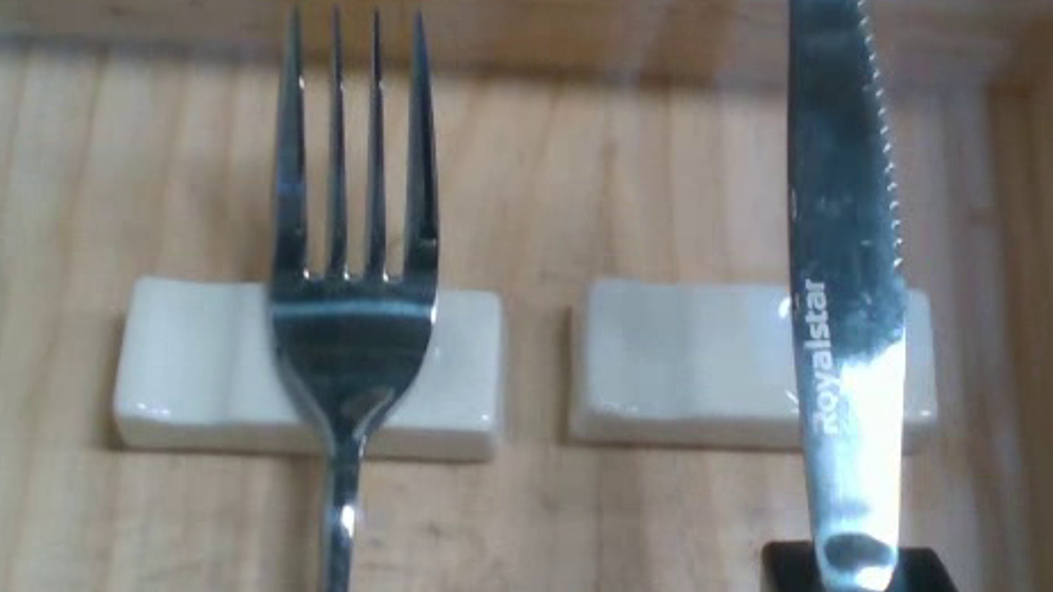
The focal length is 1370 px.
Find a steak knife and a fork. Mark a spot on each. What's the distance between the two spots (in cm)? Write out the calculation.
Steak knife: pixel (840, 289), depth ≈ 18.1 cm
Fork: pixel (348, 348), depth ≈ 26.9 cm
Gap in the image plane ≈ 8.2 cm
Depth gap = 26.9 - 18.1 = 8.8 cm
Straight-line distance = √(gap in the image plane² + depth gap²) = √(8.2² + 8.8²) = 12.0 cm
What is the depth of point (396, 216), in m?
0.285
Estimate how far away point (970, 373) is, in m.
0.302
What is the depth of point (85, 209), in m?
0.299
